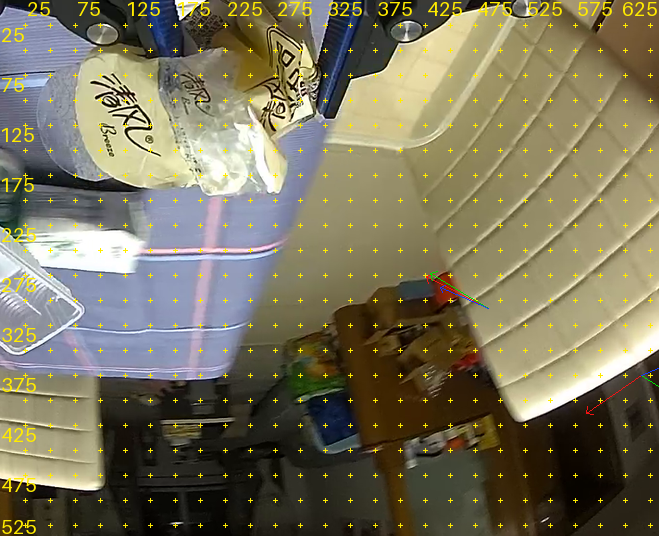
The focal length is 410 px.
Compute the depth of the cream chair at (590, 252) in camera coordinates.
From the lens, the cream chair at (590, 252) is about 0.404 meters away.

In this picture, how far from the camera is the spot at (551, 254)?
The z-distance from the camera to the spot at (551, 254) is 0.451 meters.

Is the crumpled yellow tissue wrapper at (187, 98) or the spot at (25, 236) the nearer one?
Between the crumpled yellow tissue wrapper at (187, 98) and the spot at (25, 236), the one more in the foreground is the crumpled yellow tissue wrapper at (187, 98).

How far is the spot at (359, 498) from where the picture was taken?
The distance between the lens and the spot at (359, 498) is 3.990 meters.

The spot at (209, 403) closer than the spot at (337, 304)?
no

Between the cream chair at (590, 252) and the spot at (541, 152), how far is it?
The distance separating the spot at (541, 152) and the cream chair at (590, 252) is roughly 0.135 meters.

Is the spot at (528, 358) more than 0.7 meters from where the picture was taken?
no

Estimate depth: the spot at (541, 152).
Measured from the camera, the spot at (541, 152) is 0.447 meters away.

